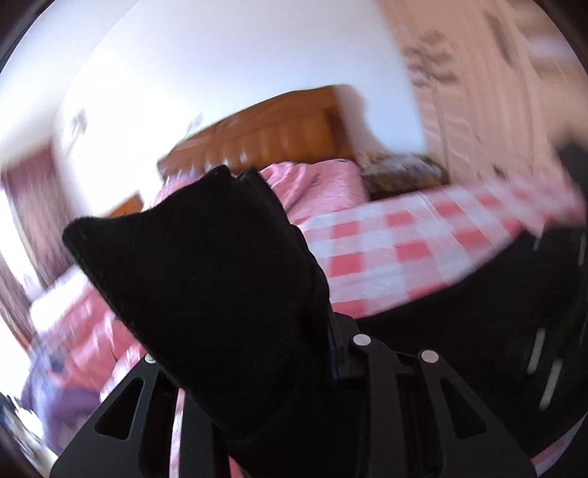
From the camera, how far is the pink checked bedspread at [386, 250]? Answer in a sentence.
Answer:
Its depth is about 36.1 cm.
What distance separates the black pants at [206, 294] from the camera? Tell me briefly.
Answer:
6.1 cm or so.
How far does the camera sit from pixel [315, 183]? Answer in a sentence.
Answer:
Its depth is about 118.9 cm.
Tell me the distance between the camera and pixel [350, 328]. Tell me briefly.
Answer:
Roughly 8.3 cm from the viewpoint.
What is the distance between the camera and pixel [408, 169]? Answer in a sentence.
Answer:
The depth is 126.2 cm.
